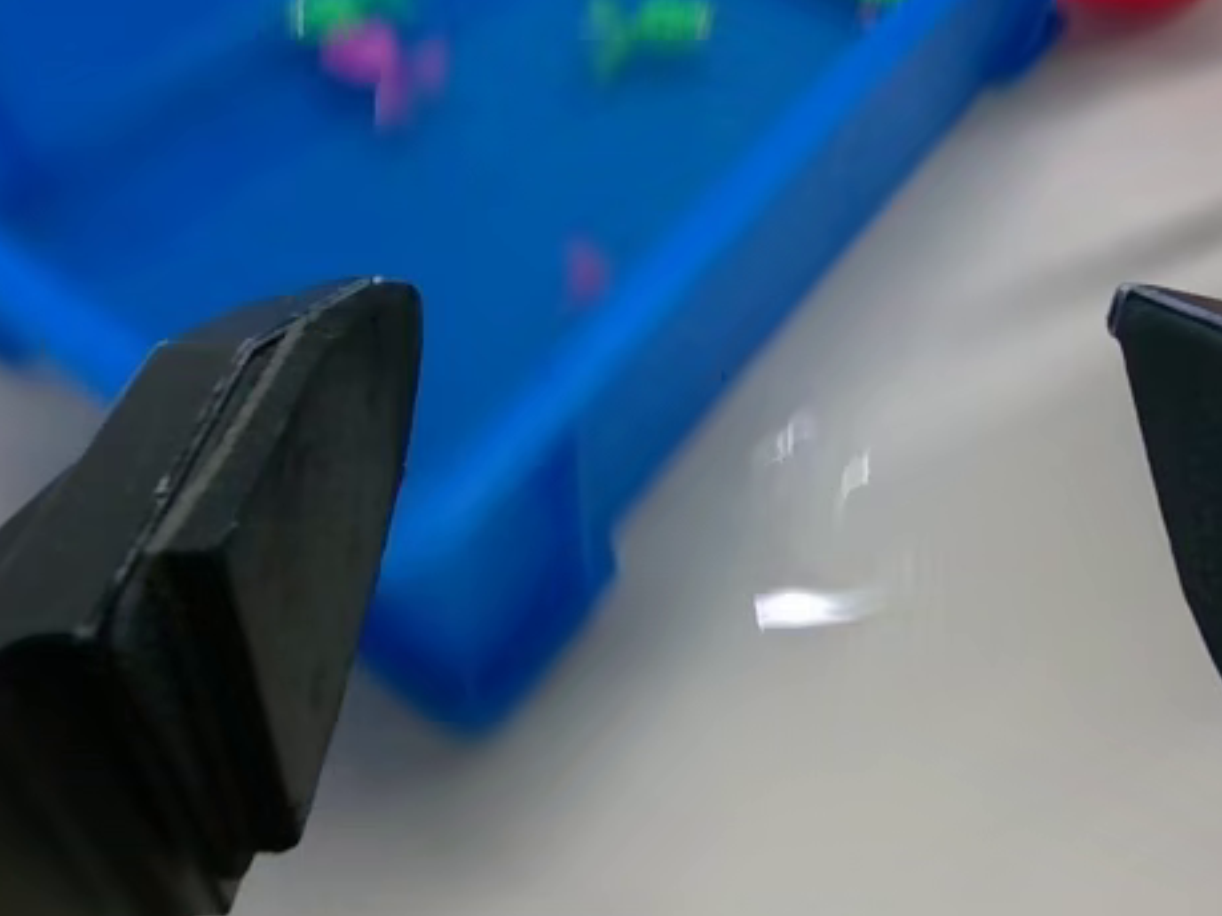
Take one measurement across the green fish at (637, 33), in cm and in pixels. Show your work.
True size ≈ 3.6 cm
Opposite edges: (592, 33), (709, 33)
Apparent size = 709 - 592 = 117 px
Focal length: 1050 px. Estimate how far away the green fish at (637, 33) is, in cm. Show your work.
Distance = focal length × true size / apparent size = 1050 × 3.6 / 117 = 32.3 cm
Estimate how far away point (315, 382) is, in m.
0.07
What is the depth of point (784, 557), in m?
0.23
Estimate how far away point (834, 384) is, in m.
0.26
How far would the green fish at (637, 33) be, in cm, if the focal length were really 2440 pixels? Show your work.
Distance = focal length × true size / apparent size = 2440 × 3.6 / 117 = 75.1 cm
